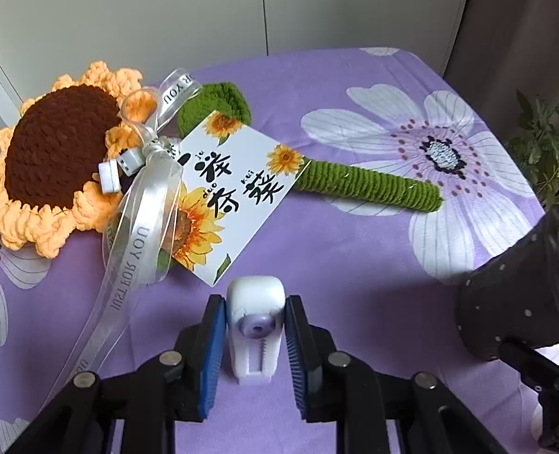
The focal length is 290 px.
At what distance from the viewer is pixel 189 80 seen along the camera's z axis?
209 mm

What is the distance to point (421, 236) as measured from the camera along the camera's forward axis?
200 mm

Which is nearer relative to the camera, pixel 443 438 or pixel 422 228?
pixel 443 438

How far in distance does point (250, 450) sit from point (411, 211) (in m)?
0.203

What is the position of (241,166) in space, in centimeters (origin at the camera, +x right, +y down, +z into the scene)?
(-2.5, -4.1, 19.3)

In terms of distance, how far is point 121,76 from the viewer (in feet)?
0.712

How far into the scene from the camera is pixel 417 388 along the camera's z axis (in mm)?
63

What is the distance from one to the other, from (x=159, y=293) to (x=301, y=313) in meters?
0.117

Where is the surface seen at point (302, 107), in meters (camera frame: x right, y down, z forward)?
(0.024, -0.119, 0.269)

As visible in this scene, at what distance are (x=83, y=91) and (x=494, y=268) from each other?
33.6 cm

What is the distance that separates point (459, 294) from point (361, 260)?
0.263 ft

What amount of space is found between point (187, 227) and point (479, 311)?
192mm

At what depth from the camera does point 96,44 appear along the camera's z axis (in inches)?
14.13

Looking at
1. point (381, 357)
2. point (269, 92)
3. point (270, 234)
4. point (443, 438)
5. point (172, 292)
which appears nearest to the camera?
point (443, 438)

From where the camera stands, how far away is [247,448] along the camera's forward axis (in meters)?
0.132

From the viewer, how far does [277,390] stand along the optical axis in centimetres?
15.1

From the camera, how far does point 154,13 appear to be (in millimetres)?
360

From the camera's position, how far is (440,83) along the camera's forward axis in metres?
0.303

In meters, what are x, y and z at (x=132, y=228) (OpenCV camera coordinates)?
(-0.081, 0.001, 0.144)

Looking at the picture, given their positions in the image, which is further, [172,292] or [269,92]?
[269,92]

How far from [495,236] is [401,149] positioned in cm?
11.7

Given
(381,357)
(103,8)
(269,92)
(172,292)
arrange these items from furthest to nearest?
1. (103,8)
2. (269,92)
3. (172,292)
4. (381,357)

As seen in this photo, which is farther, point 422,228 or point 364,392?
point 422,228
